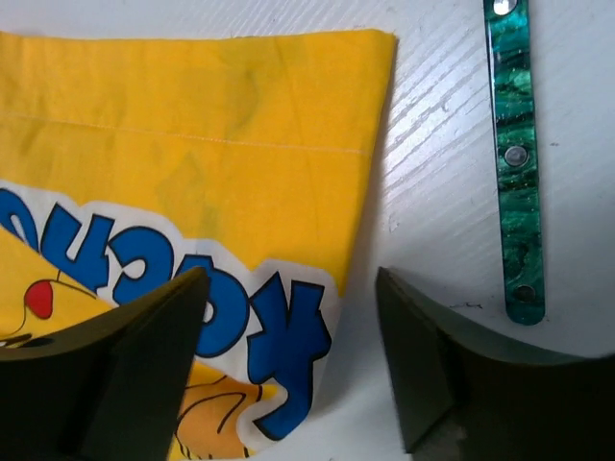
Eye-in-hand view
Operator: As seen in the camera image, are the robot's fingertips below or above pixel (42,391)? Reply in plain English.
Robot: In the camera image, the robot's fingertips are above pixel (42,391).
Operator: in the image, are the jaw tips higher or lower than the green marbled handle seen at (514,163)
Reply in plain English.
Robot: The jaw tips are lower in the image.
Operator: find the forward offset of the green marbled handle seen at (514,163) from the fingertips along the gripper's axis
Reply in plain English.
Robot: Projected onto the approach axis, the distance from the fingertips to the green marbled handle seen at (514,163) comes to 1.3 centimeters.
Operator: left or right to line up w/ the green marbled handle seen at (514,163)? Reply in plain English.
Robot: The green marbled handle seen at (514,163) is positioned to the gripper's right.
